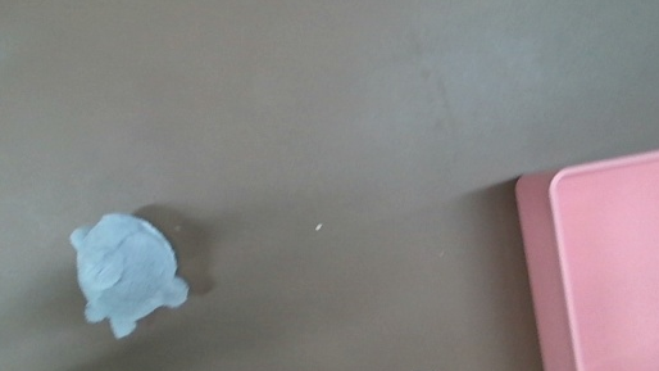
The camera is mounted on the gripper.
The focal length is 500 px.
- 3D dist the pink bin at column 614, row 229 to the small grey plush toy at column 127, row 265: 17.0 in
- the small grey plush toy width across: 3.4 in
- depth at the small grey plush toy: 17.4 in
